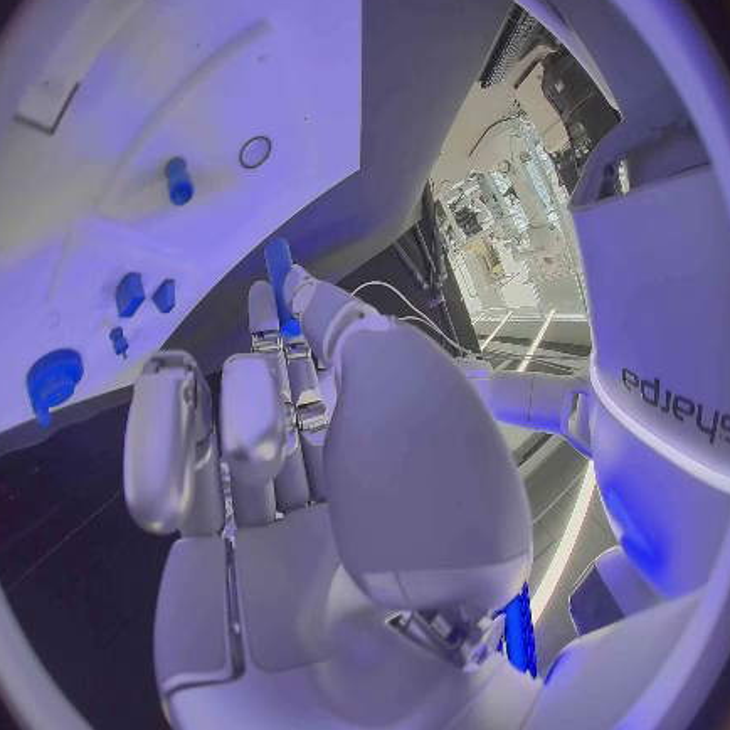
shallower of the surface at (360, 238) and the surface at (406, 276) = The surface at (360, 238).
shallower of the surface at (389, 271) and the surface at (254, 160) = The surface at (254, 160).
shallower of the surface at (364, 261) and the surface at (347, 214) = The surface at (347, 214).
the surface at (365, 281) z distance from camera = 63.1 centimetres.
